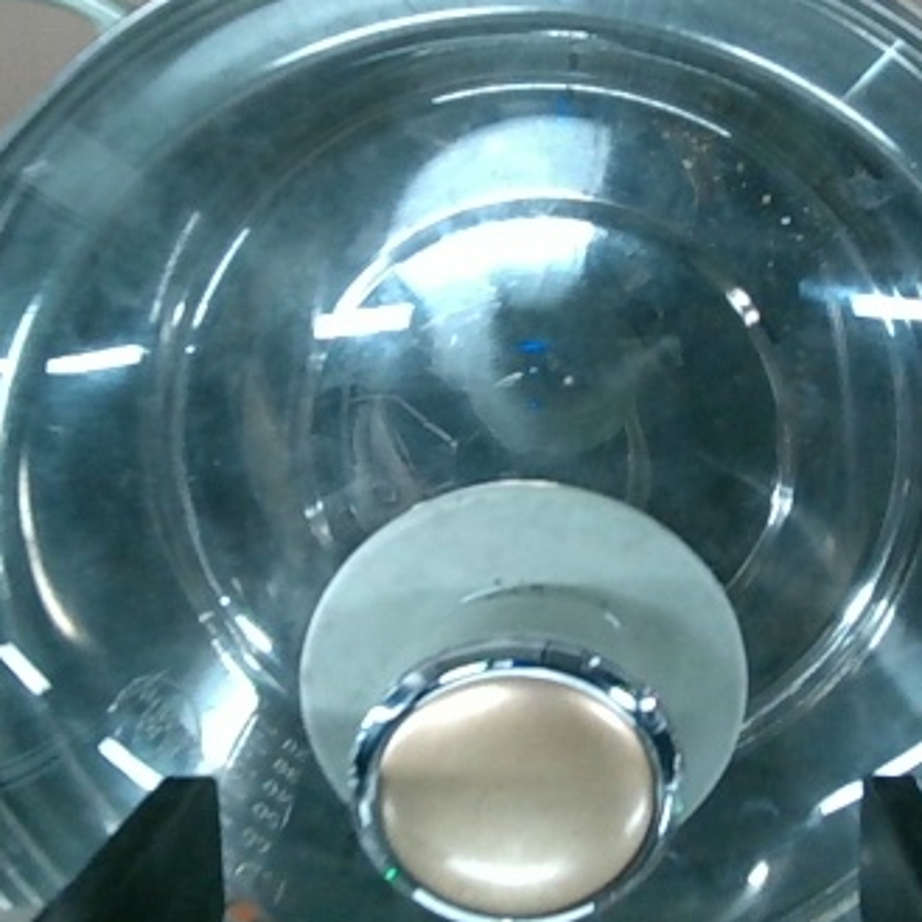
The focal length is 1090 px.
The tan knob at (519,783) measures 38mm across.
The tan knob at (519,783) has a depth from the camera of 146mm.
